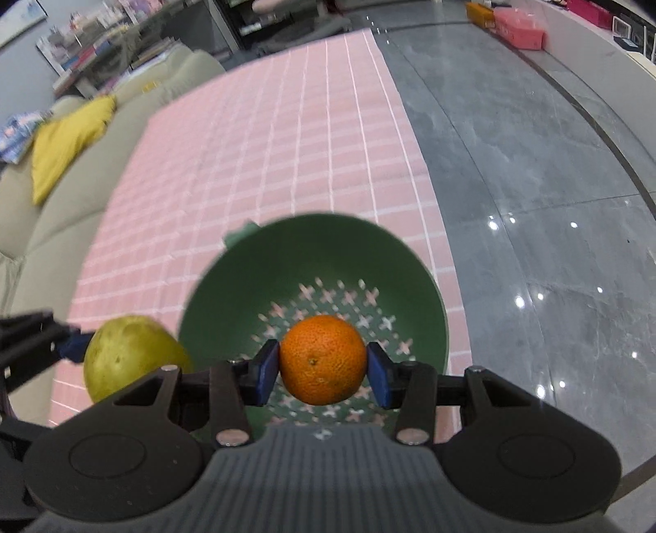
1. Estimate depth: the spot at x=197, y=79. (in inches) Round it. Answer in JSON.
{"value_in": 40}
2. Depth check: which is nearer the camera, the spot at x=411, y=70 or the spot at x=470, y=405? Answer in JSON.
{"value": "spot at x=470, y=405"}
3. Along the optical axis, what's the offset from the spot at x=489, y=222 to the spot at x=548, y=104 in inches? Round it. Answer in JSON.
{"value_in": 5}
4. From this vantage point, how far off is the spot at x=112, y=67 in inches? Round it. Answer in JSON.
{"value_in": 46}
